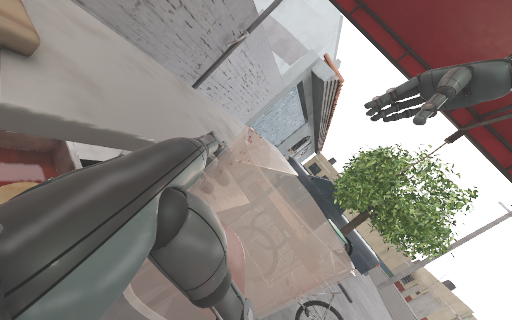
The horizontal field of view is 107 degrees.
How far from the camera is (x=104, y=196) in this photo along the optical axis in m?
0.061

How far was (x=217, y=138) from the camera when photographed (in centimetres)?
19.6

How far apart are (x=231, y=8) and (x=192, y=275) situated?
232.0cm

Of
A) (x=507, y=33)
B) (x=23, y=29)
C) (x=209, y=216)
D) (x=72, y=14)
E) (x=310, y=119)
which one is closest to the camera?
(x=209, y=216)

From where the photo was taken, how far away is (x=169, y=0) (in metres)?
1.479

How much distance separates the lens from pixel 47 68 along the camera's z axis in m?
0.167

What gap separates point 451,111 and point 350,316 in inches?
196.95

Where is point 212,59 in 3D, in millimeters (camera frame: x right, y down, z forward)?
(-501, -1158, 2192)

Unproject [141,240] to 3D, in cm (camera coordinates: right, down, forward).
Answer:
(-3.9, 2.7, 6.5)

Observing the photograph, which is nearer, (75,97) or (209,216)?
(209,216)

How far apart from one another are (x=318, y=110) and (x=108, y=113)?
6.287 m

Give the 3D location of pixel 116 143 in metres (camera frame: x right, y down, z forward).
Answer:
(-0.143, -0.017, 0.195)

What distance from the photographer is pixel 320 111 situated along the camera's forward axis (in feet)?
19.030

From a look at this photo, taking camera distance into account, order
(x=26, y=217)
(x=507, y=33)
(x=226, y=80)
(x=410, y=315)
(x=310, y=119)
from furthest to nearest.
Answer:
1. (x=410, y=315)
2. (x=310, y=119)
3. (x=226, y=80)
4. (x=507, y=33)
5. (x=26, y=217)

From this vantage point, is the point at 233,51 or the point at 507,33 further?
the point at 233,51

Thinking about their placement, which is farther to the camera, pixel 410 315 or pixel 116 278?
pixel 410 315

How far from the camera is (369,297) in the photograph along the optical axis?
7.453 metres

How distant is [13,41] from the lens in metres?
0.143

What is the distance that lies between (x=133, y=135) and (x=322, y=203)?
8.093 m

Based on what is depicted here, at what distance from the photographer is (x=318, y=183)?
25.448 ft

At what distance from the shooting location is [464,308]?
15.323 metres

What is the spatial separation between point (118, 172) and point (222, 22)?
2.303 metres

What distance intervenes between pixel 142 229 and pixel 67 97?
0.175m
